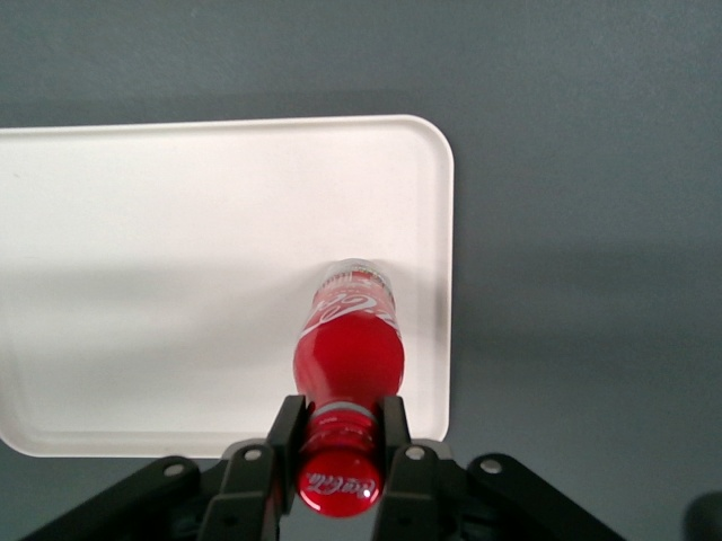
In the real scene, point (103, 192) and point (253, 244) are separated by 0.12 m, point to point.
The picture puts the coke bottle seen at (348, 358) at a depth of 0.17 m.
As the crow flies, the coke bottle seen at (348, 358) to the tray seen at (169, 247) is 0.22 m.
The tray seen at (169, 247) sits 0.33 m from the camera.
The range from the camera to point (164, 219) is 0.32 m.
